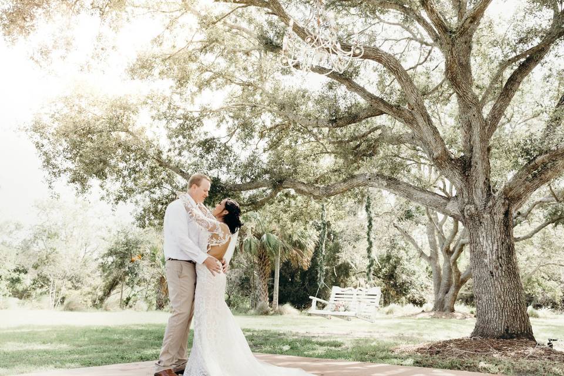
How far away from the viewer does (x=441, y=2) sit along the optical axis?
10.8 meters

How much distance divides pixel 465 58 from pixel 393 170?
10.6 feet

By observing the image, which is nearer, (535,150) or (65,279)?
(535,150)

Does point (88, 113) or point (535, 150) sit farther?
point (88, 113)

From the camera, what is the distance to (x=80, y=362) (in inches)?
237

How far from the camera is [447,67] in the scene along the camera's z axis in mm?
8031

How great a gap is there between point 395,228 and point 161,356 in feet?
57.1

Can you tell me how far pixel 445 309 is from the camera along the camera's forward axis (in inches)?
704

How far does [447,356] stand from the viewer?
6453 mm

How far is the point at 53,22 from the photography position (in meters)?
7.81

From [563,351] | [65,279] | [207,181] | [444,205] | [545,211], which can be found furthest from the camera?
[65,279]

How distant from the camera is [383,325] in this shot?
1379 centimetres

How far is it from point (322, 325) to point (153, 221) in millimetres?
6178

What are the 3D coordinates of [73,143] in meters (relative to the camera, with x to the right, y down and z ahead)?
(-4.34, -0.94, 9.45)

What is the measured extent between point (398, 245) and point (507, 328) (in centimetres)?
1498

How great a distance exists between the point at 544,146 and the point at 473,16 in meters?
2.57

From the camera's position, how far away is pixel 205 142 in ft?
34.9

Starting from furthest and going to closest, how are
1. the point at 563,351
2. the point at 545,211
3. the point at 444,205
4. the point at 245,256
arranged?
the point at 245,256 → the point at 545,211 → the point at 444,205 → the point at 563,351

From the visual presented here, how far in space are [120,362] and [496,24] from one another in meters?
12.0

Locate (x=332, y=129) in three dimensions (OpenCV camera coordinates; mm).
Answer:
(1251, -1455, 11281)

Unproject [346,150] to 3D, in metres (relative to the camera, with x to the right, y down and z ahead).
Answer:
(1.53, -0.89, 10.70)

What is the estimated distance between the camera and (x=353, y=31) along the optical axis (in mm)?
9773
